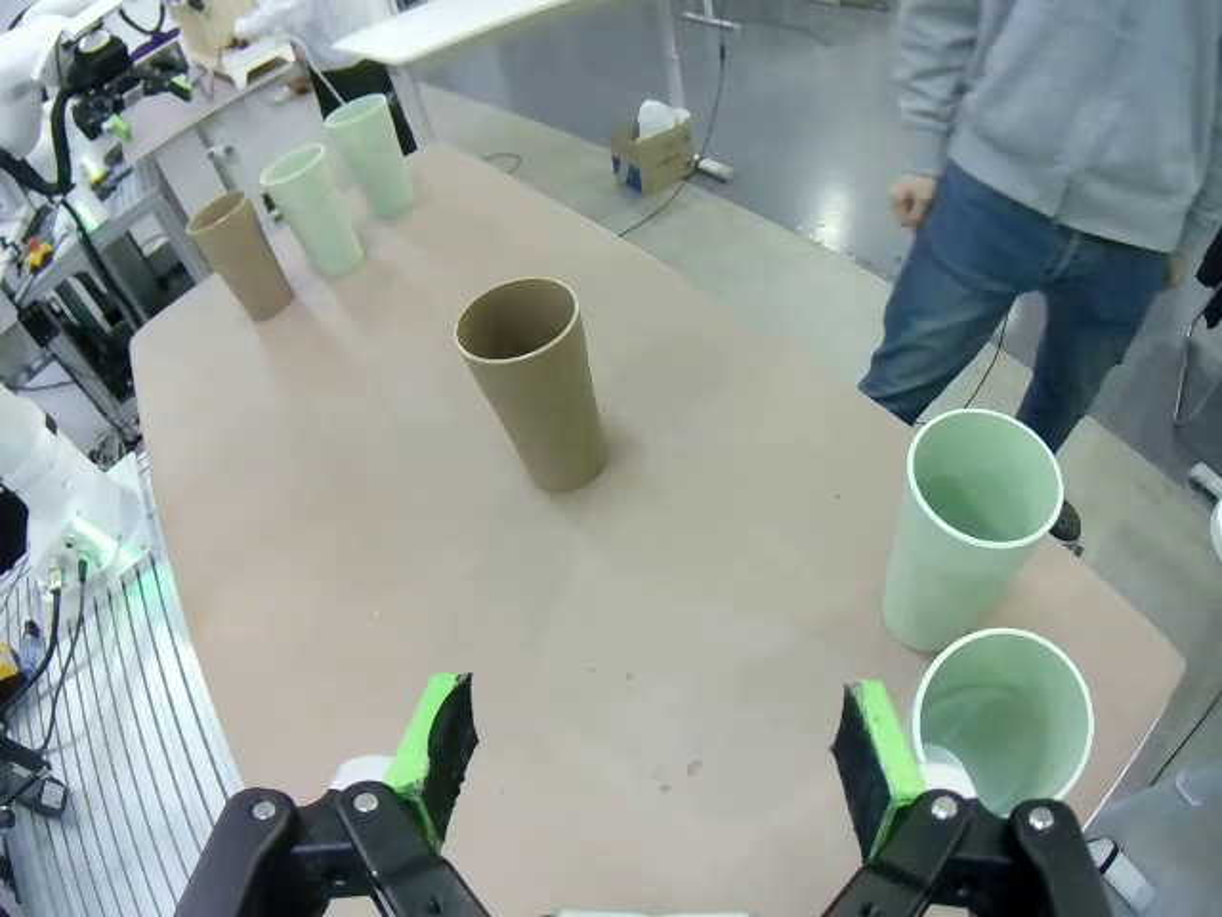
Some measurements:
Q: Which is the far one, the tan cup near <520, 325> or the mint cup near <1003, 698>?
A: The tan cup.
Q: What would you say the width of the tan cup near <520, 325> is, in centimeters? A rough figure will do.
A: 7 cm.
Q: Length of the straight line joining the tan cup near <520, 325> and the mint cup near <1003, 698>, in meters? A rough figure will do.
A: 0.40 m.
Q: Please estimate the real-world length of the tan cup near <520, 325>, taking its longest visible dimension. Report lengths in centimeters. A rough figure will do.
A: 17 cm.
